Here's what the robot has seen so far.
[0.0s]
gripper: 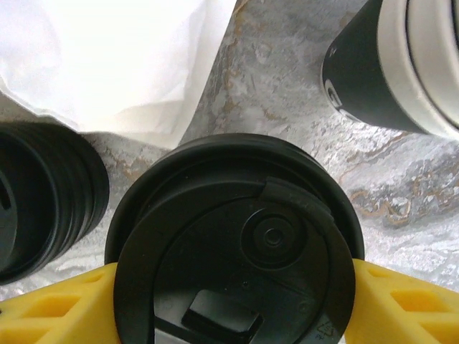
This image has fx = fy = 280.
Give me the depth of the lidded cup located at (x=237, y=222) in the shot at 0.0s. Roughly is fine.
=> approximately 77 mm
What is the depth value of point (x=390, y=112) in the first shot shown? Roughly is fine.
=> approximately 116 mm
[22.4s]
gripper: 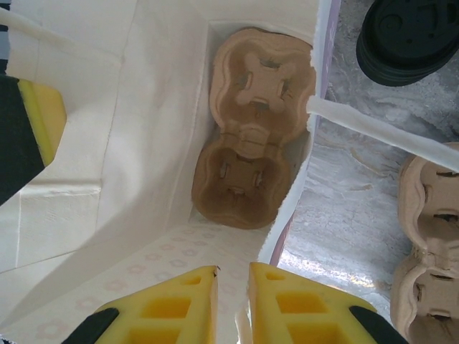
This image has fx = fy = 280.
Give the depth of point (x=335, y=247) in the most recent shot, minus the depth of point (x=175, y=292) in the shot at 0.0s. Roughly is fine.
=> 267 mm
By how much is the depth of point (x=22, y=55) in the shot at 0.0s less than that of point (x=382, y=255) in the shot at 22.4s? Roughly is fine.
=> 212 mm
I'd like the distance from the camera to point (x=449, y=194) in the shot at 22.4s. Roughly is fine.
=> approximately 286 mm
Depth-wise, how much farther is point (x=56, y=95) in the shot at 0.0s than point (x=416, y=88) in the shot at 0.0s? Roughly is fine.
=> approximately 36 mm
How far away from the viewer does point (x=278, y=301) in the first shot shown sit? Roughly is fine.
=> approximately 82 mm
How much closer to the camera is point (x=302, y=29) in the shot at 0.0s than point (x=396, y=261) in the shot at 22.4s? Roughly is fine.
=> 143 mm
